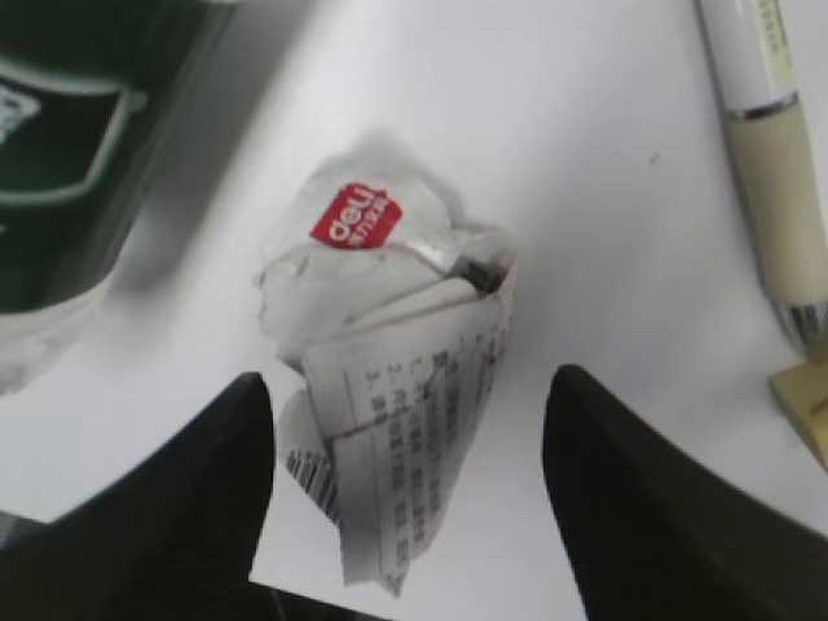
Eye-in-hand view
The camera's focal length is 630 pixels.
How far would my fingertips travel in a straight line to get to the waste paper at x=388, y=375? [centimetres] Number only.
1.6
